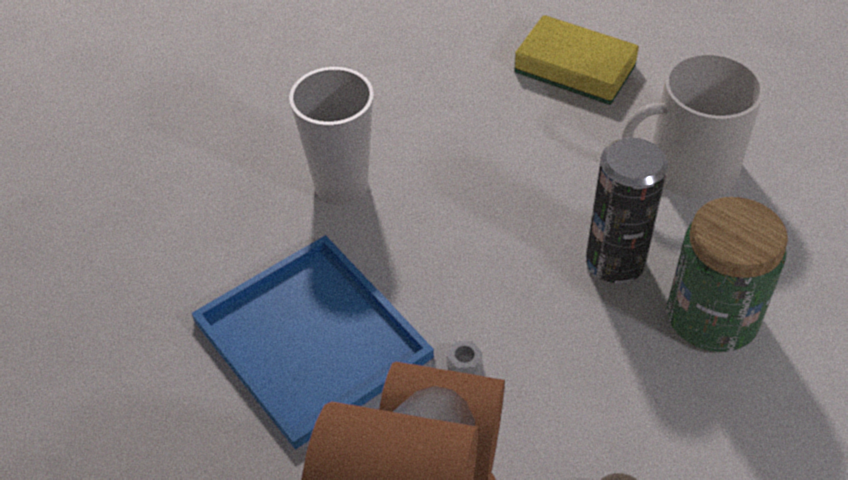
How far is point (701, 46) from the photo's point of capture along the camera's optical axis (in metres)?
1.145

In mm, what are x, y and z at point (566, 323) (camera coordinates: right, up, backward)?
(121, -71, -921)

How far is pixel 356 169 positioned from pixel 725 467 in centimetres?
40.3

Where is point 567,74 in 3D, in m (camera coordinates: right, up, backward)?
(0.144, 0.166, -1.087)

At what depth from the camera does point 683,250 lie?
85.4 cm

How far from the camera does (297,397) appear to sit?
2.872 ft

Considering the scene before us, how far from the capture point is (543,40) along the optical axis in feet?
3.652

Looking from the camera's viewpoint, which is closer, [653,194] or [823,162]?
[653,194]

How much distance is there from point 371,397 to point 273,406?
7.8cm

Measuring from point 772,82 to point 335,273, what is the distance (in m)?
0.497

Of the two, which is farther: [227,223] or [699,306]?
[227,223]

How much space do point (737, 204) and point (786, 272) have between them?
0.137 m

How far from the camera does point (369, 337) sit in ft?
2.991

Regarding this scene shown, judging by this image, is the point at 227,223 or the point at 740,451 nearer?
the point at 740,451

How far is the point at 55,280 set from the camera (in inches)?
37.80

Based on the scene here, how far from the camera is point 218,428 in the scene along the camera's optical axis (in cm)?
86.2

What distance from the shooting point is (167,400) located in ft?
2.885
